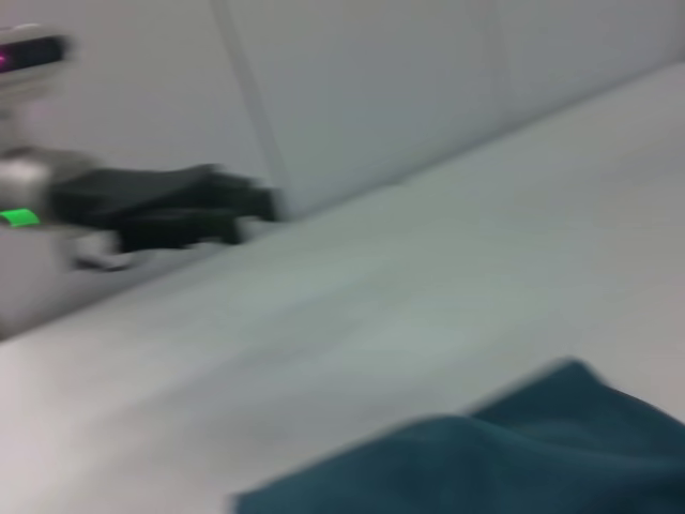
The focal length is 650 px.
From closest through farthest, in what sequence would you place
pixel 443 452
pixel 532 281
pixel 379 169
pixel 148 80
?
pixel 443 452 → pixel 532 281 → pixel 148 80 → pixel 379 169

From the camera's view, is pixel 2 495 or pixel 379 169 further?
pixel 379 169

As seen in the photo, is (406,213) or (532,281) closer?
(532,281)

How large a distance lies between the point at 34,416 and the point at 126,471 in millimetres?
166

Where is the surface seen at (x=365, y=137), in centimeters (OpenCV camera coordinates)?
(2.3, -17.1, 91.5)

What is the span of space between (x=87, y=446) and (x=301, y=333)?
0.651ft

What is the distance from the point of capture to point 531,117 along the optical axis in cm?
103.6

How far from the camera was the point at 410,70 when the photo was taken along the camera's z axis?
3.006 feet

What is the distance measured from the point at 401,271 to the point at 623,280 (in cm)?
21.3

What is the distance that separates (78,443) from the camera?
20.80 inches

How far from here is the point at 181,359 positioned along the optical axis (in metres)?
0.615

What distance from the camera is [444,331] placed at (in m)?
0.536

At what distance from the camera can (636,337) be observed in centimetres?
46.3

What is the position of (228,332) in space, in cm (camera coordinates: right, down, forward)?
(-11.9, 7.3, 64.1)

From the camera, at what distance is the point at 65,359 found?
684 millimetres

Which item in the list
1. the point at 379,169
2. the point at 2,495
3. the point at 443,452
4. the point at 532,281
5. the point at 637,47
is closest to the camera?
the point at 443,452

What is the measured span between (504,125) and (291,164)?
359 mm

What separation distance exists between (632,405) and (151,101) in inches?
24.37

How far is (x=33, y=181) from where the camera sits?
441mm

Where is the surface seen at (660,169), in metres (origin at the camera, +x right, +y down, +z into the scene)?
(0.348, -0.100, 0.732)

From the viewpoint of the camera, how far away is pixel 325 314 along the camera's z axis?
0.620 m

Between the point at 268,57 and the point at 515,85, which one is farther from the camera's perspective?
the point at 515,85

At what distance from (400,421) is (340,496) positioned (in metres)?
0.092
